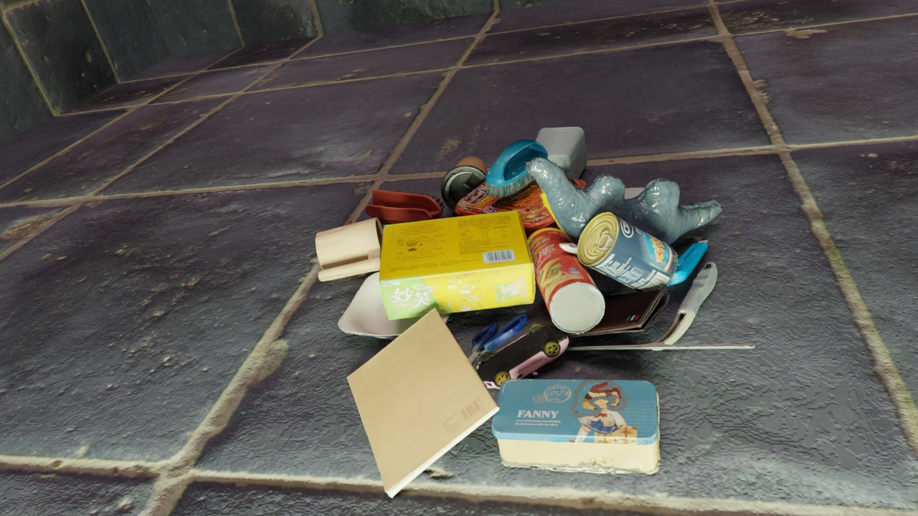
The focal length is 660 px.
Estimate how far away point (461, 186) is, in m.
1.20
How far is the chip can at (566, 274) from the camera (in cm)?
89.9
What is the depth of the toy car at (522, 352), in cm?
82.2
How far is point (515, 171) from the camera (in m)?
1.06
